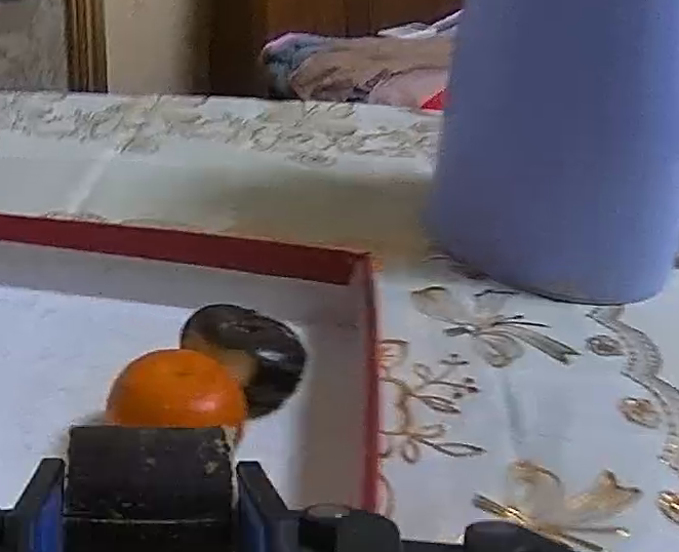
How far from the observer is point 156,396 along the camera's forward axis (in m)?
0.218

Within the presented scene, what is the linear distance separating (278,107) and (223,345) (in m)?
0.393

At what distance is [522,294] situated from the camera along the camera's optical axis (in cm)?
37.2

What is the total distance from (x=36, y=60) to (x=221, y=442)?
101.0 centimetres

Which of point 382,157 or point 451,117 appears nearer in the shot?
point 451,117

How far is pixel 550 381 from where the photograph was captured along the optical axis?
30.3 cm

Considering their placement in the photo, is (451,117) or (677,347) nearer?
(677,347)

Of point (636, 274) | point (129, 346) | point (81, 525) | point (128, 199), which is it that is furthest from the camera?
point (128, 199)

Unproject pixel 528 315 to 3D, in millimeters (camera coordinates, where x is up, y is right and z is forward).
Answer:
(-18, 89, 351)

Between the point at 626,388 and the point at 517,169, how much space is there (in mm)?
119

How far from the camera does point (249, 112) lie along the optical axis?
59.2 cm

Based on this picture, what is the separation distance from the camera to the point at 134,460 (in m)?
0.123

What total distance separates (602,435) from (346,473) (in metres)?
0.106

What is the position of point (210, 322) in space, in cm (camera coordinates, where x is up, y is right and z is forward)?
(-1.6, -4.4, 25.9)

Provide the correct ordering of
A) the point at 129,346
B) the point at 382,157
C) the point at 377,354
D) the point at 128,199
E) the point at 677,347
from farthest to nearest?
the point at 382,157
the point at 128,199
the point at 677,347
the point at 129,346
the point at 377,354

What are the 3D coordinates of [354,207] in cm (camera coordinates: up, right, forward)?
(3.9, 0.9, 44.1)

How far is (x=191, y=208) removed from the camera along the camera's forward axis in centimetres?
41.6

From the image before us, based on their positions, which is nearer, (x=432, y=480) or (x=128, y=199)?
(x=432, y=480)

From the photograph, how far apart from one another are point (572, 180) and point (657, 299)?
86 millimetres

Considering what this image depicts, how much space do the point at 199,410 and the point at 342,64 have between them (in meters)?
0.944

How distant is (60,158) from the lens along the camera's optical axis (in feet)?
1.521

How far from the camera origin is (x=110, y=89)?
1134 millimetres

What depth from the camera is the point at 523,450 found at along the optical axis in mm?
265
